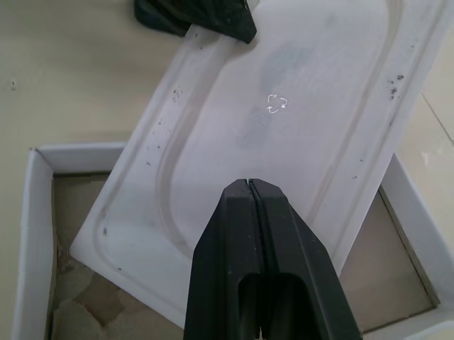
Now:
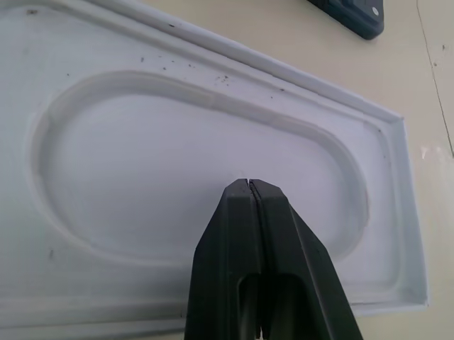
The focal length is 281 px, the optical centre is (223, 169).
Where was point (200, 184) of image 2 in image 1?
hidden
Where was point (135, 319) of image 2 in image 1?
out of view
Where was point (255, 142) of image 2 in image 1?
hidden
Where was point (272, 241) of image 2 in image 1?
on the gripper
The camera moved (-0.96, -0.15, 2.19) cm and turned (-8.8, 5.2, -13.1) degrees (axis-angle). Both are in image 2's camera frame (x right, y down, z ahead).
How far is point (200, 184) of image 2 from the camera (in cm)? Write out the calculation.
Match in image 1: hidden, so can't triangulate
Estimated depth ≈ 10.1 cm
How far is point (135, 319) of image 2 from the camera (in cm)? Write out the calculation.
Match in image 1: out of view, so can't triangulate
Estimated depth ≈ 7.8 cm
